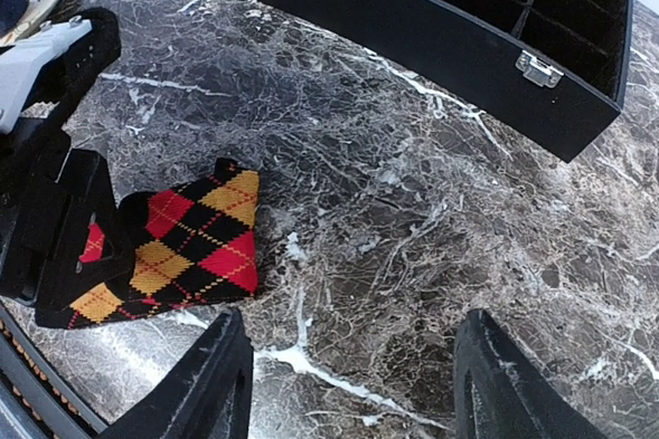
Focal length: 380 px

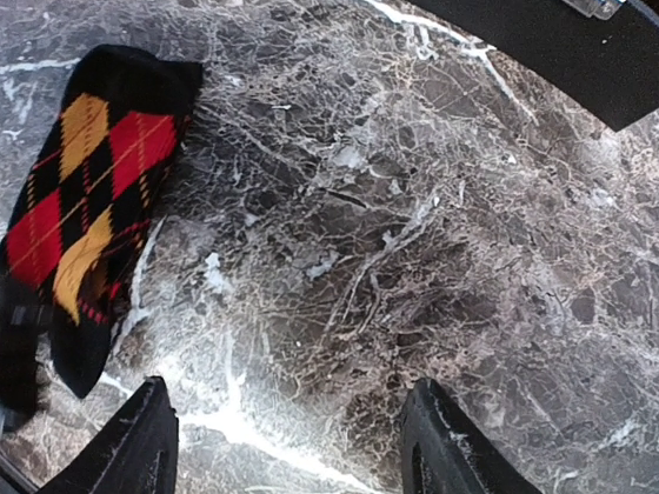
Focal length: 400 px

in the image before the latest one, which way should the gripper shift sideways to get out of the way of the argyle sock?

right

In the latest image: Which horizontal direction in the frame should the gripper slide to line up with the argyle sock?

left

